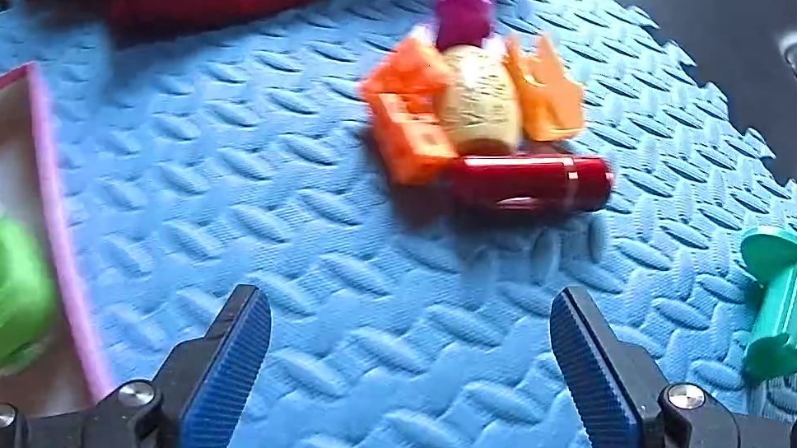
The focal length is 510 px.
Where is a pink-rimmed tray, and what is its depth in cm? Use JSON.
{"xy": [47, 161], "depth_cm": 18.3}
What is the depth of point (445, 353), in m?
0.179
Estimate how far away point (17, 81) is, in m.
0.212
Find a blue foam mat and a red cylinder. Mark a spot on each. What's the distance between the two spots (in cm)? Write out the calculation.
Blue foam mat: pixel (291, 177), depth ≈ 22.6 cm
Red cylinder: pixel (528, 184), depth ≈ 20.9 cm
Gap across the image ≈ 10.4 cm
Depth gap = 22.6 - 20.9 = 1.7 cm
Straight-line distance = √(gap across the image² + depth gap²) = √(10.4² + 1.7²) = 10.5 cm
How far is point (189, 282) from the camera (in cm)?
18.7
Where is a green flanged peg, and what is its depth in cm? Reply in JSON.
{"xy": [791, 301], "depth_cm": 16.5}
